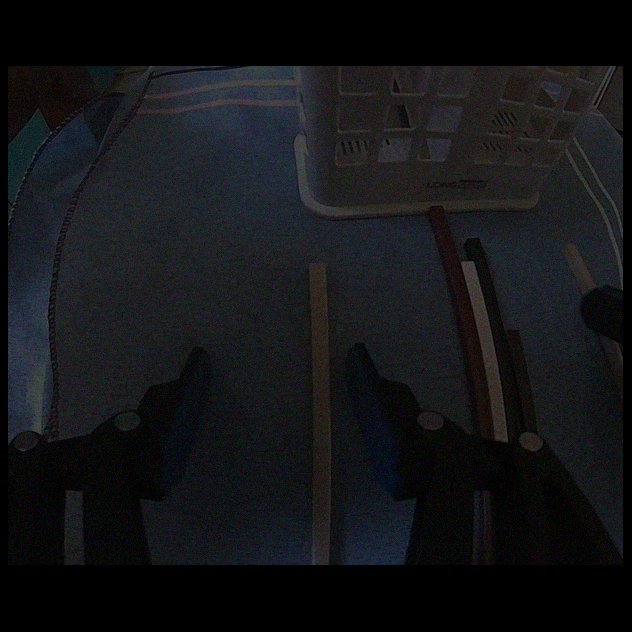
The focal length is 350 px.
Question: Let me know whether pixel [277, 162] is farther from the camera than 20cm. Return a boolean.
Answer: False

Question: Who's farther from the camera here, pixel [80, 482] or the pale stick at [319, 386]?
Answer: The pale stick at [319, 386]

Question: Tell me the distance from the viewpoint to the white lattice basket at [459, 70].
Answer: Approximately 9.0cm

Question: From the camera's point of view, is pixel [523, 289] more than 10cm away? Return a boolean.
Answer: True

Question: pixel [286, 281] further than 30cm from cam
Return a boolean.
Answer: False

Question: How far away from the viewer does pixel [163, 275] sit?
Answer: Approximately 13.6cm

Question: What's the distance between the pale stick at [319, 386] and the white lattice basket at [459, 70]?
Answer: Approximately 12.1cm

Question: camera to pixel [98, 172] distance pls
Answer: Approximately 14.3cm

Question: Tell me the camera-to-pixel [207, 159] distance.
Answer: Approximately 16.3cm

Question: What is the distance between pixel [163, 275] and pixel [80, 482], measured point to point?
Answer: Approximately 9.4cm

